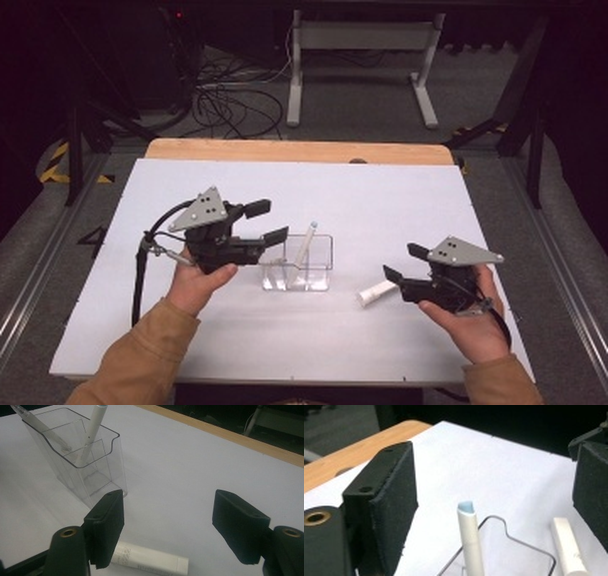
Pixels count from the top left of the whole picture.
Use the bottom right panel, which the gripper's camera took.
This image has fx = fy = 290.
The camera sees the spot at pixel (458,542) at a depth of 353 millimetres.
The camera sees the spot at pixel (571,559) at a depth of 301 millimetres.
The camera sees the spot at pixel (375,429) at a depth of 2192 millimetres.
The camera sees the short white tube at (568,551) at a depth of 311 millimetres.
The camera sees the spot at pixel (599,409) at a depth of 700 millimetres.
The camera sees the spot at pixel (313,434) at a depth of 2106 millimetres.
